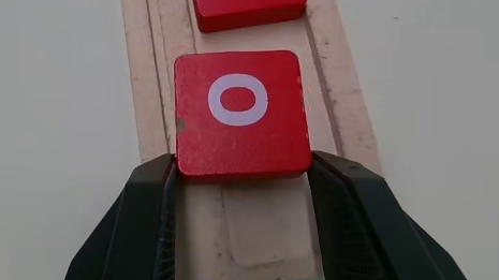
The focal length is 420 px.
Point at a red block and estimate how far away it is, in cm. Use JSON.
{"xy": [241, 122], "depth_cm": 9.4}
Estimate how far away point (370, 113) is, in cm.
12.1
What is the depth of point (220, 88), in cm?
9.7
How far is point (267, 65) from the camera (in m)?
0.098
